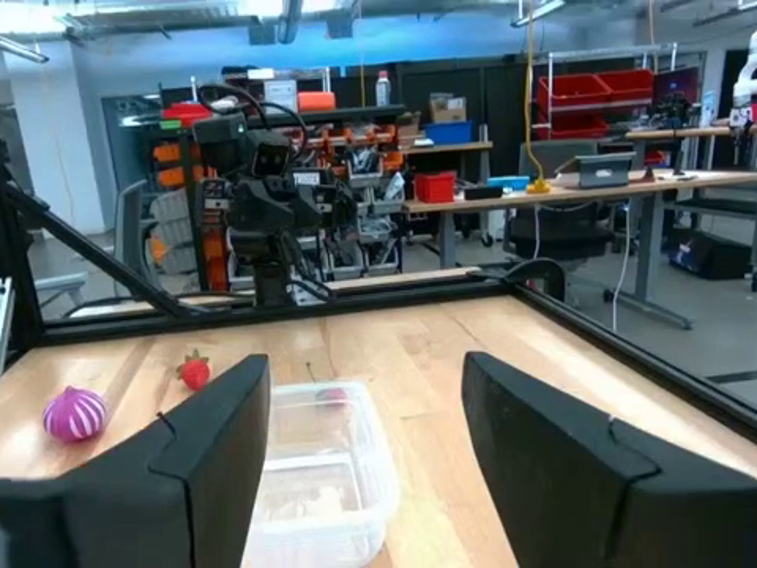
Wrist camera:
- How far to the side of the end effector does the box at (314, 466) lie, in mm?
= left: 12
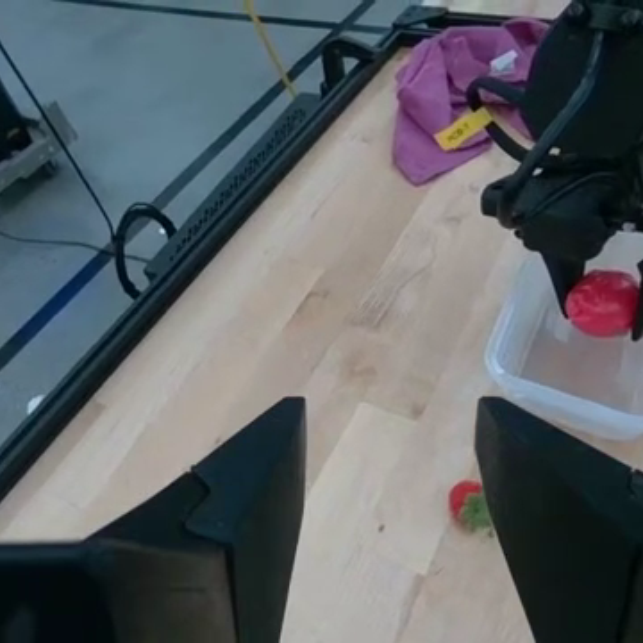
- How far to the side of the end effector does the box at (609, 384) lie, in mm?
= right: 180
